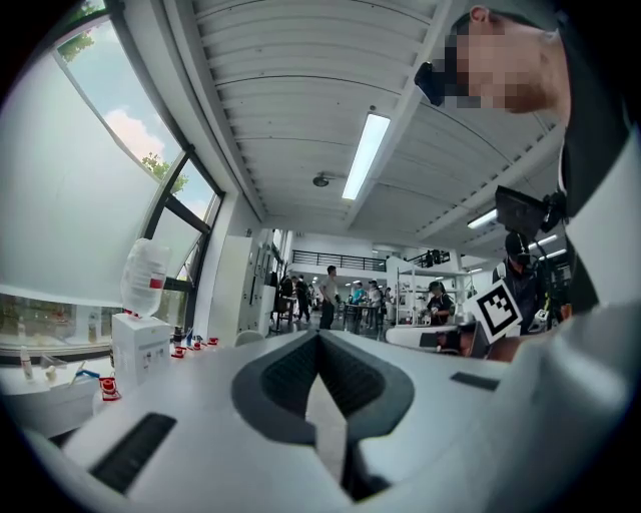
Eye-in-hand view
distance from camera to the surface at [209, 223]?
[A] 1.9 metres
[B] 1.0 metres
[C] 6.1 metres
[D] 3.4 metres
A
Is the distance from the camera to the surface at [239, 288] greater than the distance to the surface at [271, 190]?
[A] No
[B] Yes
A
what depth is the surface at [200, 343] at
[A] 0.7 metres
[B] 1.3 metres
B
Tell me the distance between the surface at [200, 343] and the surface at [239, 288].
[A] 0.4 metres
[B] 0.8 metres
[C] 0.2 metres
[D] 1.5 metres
B
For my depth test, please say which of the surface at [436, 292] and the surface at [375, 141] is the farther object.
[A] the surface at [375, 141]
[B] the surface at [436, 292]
B
